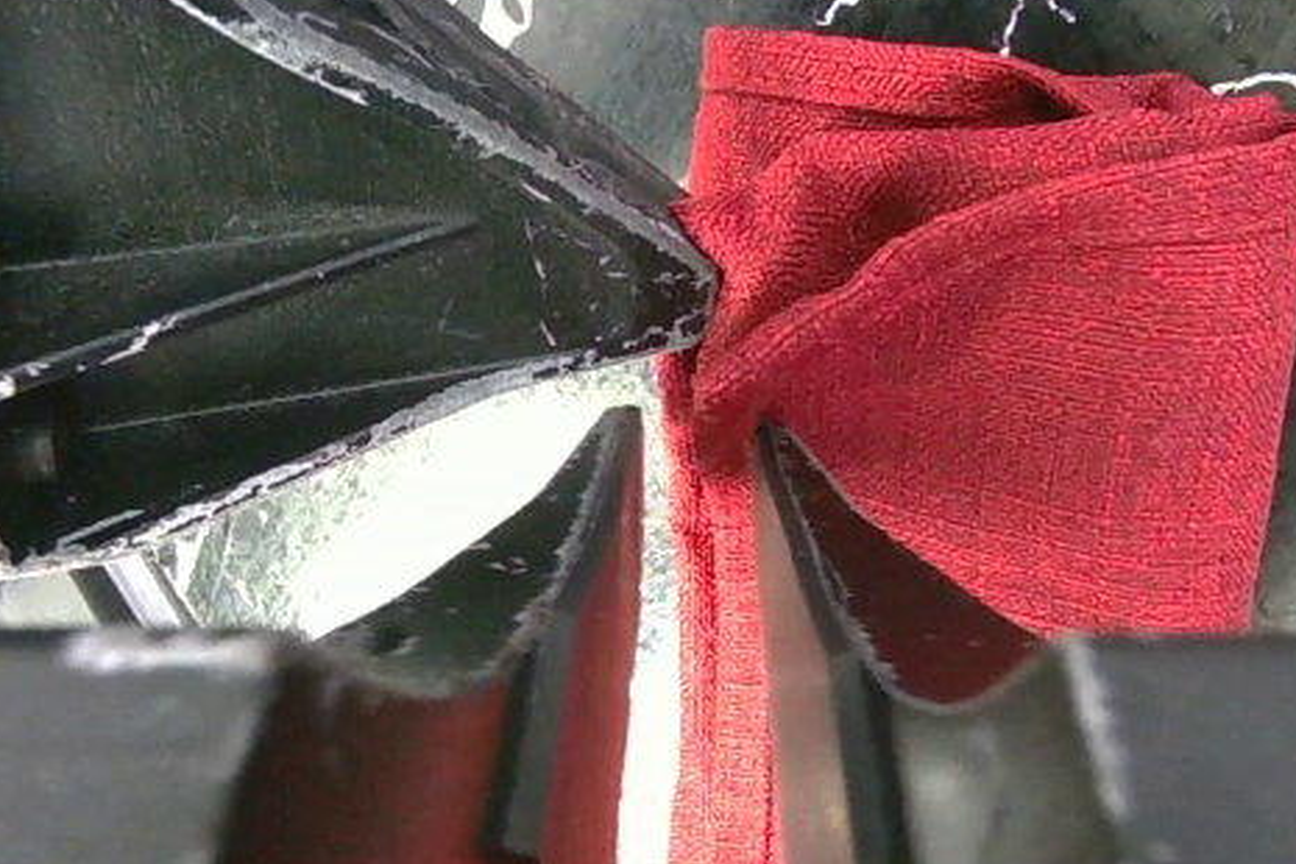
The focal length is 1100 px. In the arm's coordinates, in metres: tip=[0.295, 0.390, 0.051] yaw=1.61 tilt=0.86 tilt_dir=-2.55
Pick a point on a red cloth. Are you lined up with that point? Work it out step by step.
Red cloth: at (1015, 280)
Going straight down, the gripper lands at: (814, 387)
Gap right in the picture ≈ 0.043 m
Gap up in the picture ≈ 0.026 m
Picture right, in the arm's axes = (cos(yaw), sin(yaw)) = (cos(1.61), sin(1.61)) = (-0.039, 0.999)
Picture up, in the arm's axes = (-sin(yaw), cos(yaw)) = (-0.999, -0.039)
Move = gap right · picture right + gap up · picture up = 0.043 · (-0.039, 0.999) + 0.026 · (-0.999, -0.039) = (-0.028, 0.042) m
Target = tip + move = (0.295, 0.390) + (-0.028, 0.042) = (0.267, 0.432) m
Distance to move = √((-0.028)² + 0.042²) = 0.050 m
Lined up (within 0.02 m)? 0.050 ≥ 0.02, so no
